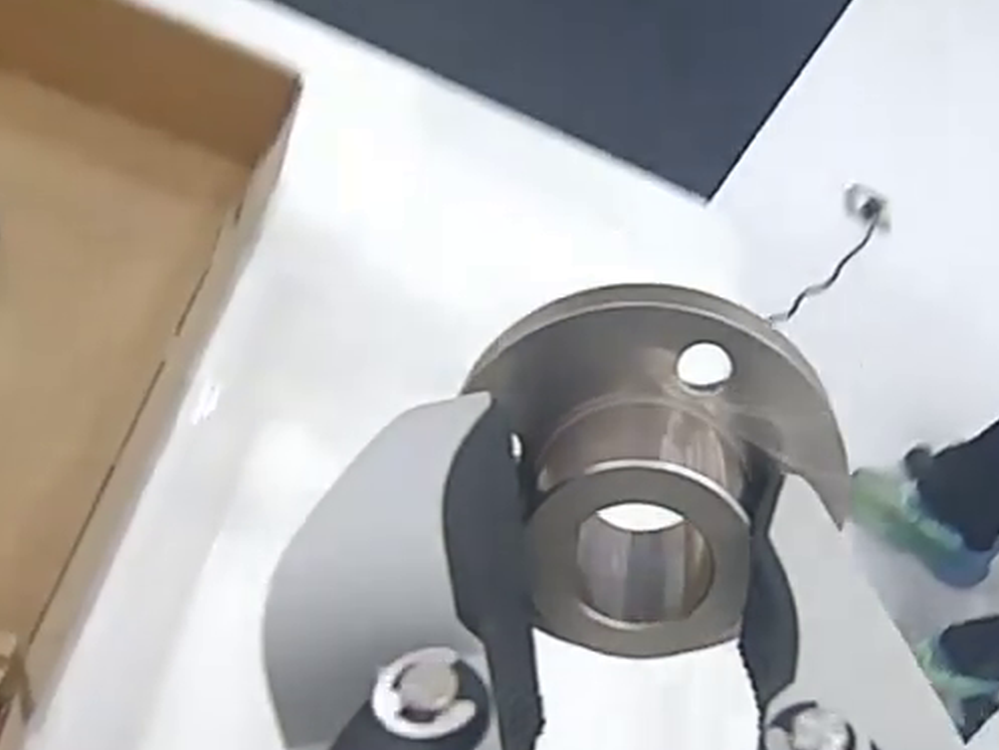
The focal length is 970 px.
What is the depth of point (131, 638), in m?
0.370
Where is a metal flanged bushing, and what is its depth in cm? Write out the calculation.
Location: (654, 405)
Opposite edges: (615, 287), (721, 637)
Size in pixels = √((721 - 615)² + (637 - 287)²) = 366 px
Actual size ≈ 4.8 cm
Depth = focal length × actual size / size in pixels = 970 × 4.8 / 366 = 12.7 cm
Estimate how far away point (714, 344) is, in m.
0.119
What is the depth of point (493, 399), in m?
0.122
